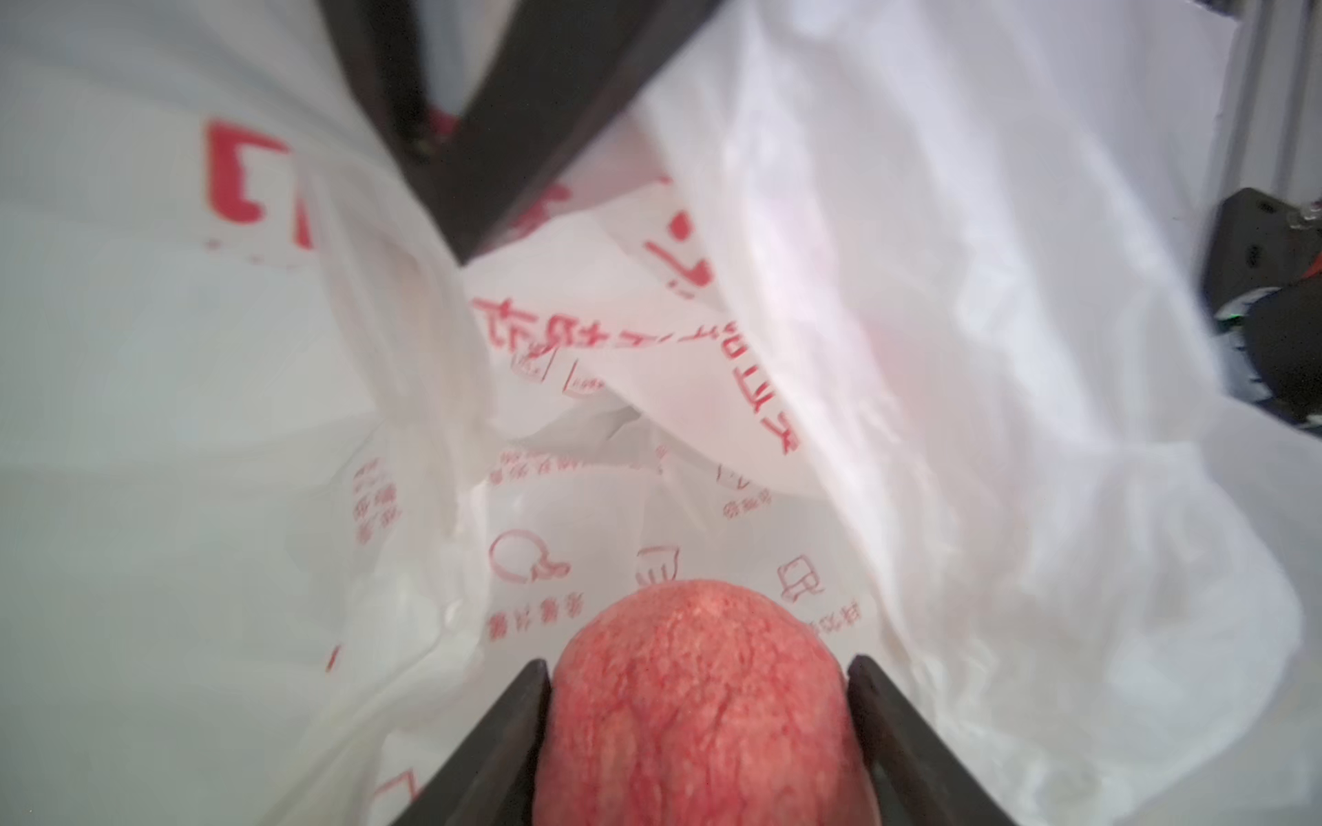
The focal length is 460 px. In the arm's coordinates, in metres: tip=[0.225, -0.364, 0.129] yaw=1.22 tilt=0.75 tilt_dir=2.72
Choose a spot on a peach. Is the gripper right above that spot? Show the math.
Peach: at (697, 714)
Where the gripper would land: (683, 677)
Gap right in the picture ≈ 0.000 m
Gap up in the picture ≈ 0.000 m
Picture right, in the arm's axes = (cos(yaw), sin(yaw)) = (cos(1.22), sin(1.22)) = (0.344, 0.939)
Picture up, in the arm's axes = (-sin(yaw), cos(yaw)) = (-0.939, 0.344)
Move = gap right × picture right + gap up × picture up = 0.000 × (0.344, 0.939) + 0.000 × (-0.939, 0.344) = (0.000, 0.000) m
Goal = tip + move = (0.225, -0.364) + (0.000, 0.000) = (0.225, -0.364) m
Distance to move = √(0.000² + 0.000²) = 0.000 m
Lined up (within 0.02 m)? 0.000 < 0.02, so yes
